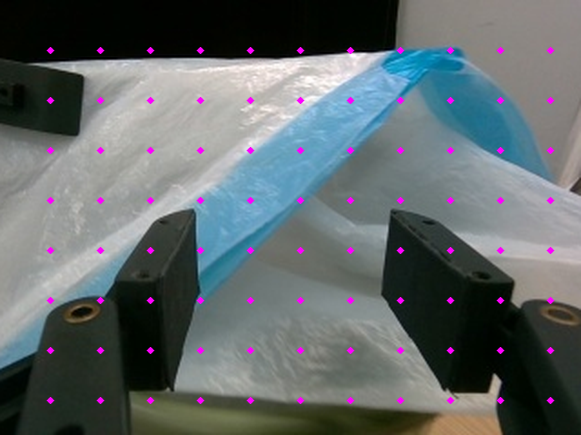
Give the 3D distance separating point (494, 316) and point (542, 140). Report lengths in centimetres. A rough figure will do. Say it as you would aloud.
One hundred eighty-three centimetres.
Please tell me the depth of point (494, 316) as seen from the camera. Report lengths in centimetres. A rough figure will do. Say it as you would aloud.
Seven centimetres.
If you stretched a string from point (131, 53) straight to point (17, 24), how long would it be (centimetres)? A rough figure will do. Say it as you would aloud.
Thirty centimetres.
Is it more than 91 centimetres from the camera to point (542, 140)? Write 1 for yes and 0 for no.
1
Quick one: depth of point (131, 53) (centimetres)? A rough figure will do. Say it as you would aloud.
One hundred thirteen centimetres.
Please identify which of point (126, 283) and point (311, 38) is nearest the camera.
Point (126, 283).
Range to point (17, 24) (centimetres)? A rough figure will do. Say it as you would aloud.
Ninety-one centimetres.
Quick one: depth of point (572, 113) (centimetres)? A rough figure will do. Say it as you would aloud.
One hundred fifty-three centimetres.
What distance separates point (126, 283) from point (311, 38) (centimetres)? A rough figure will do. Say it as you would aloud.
One hundred sixty-two centimetres.
